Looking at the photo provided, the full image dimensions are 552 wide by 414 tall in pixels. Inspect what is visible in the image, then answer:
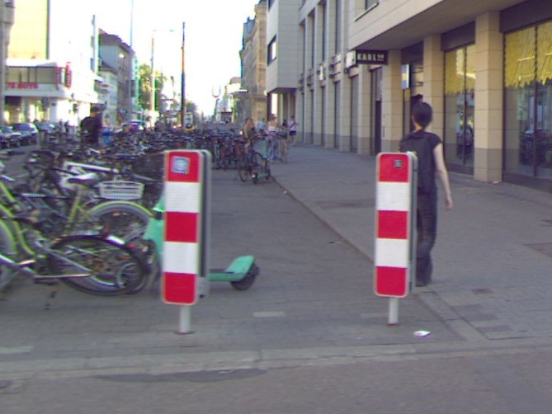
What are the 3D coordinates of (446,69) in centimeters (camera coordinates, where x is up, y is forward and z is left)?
(365, 2201, -475)

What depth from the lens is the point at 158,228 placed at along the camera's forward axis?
5.81 m

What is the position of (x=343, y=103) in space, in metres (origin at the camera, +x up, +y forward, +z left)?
(4.56, 37.42, -3.17)

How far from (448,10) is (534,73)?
3.64 metres

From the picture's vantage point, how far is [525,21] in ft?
51.5

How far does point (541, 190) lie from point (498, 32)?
4507 millimetres

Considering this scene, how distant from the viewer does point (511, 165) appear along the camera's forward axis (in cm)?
1760

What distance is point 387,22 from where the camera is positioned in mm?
21208

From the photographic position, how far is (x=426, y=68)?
22206 mm

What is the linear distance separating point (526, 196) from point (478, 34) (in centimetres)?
544

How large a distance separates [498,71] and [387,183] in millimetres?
12430

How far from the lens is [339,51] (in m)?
37.2

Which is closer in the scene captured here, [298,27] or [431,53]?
[431,53]

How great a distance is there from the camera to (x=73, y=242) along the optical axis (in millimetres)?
6401

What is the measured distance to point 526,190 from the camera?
47.8 feet

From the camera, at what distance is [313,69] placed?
47112 mm

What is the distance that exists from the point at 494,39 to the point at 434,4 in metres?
1.55

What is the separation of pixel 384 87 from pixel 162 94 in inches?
2050

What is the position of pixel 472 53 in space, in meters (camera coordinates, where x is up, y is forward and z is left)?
(3.38, 18.06, -4.52)
